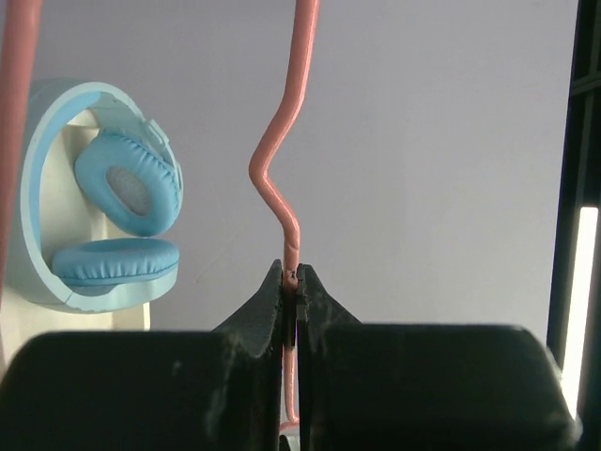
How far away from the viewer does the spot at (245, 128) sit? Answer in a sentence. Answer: The photo places the spot at (245, 128) at a depth of 23.4 inches.
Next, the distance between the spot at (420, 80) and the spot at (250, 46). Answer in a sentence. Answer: The segment joining the spot at (420, 80) and the spot at (250, 46) has a length of 11.0 inches.
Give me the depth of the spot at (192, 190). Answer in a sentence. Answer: The spot at (192, 190) has a depth from the camera of 23.6 inches.
